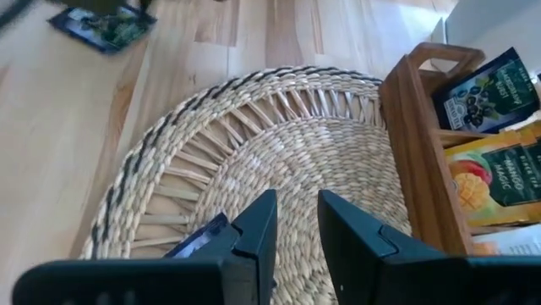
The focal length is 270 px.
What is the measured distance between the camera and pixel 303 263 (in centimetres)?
20.2

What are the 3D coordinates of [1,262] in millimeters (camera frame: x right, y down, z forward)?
(-172, 67, 173)

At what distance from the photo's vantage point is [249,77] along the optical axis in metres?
0.270

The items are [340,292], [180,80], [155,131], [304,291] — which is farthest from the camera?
[180,80]

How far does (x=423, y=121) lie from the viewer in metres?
0.227

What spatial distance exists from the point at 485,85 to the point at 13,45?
41.9 cm

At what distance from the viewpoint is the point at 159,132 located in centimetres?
22.6

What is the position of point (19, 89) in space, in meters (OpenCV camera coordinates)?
(-0.211, -0.054, 0.227)

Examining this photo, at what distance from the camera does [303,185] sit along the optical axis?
0.229 m

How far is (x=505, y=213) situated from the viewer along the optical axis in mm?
196

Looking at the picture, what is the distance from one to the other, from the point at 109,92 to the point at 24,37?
9.8 cm

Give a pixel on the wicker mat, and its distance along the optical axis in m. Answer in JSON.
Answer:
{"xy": [279, 145], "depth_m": 0.242}

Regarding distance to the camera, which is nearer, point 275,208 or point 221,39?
point 275,208

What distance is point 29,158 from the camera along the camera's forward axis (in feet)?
0.670

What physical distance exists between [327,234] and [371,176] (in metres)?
0.165

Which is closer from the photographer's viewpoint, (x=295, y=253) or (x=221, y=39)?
(x=295, y=253)

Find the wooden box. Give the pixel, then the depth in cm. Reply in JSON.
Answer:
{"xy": [419, 161], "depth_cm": 22.6}

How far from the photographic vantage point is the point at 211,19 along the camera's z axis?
305 millimetres

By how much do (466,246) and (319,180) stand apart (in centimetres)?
11.0
